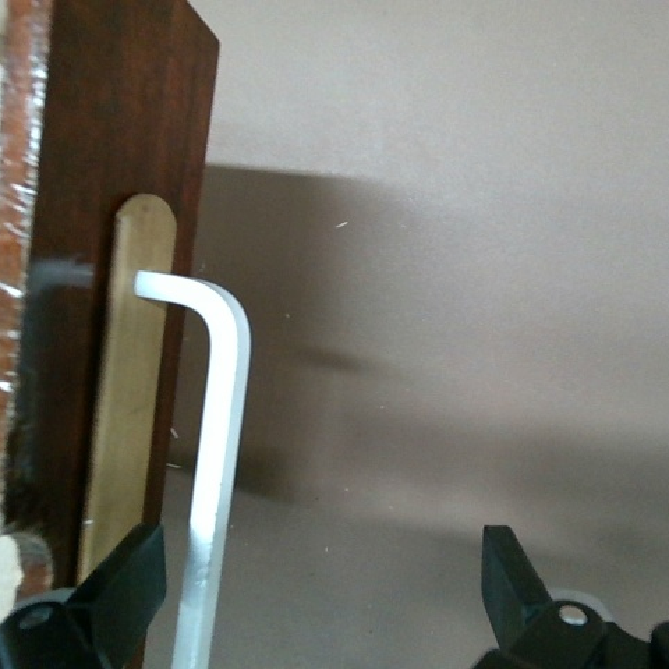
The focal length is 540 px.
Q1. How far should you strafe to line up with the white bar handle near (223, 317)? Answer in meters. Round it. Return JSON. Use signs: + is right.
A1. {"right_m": -0.03}

